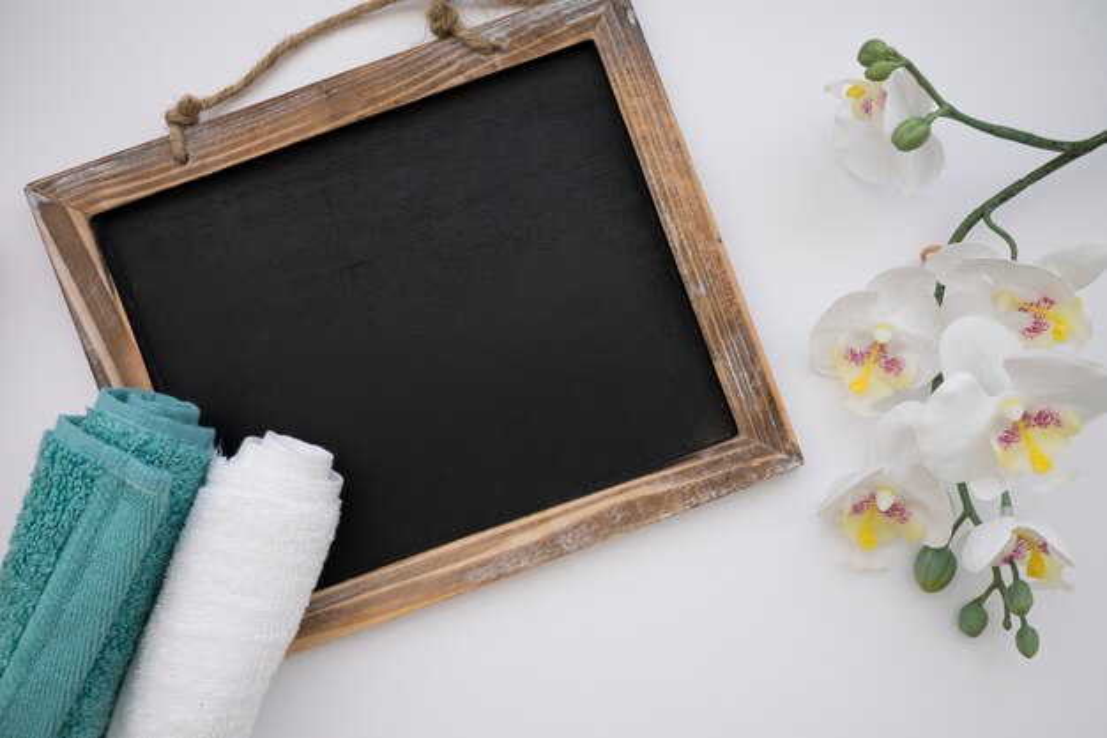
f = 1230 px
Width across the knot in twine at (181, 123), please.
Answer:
roughly 1.5 cm
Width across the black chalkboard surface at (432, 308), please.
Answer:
roughly 28.6 cm
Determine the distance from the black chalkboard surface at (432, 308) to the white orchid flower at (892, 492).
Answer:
roughly 23.9 cm
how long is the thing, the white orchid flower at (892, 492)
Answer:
roughly 8.2 cm
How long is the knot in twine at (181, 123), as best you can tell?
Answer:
roughly 3.2 cm
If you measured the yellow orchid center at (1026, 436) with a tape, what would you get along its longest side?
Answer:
roughly 3.6 cm
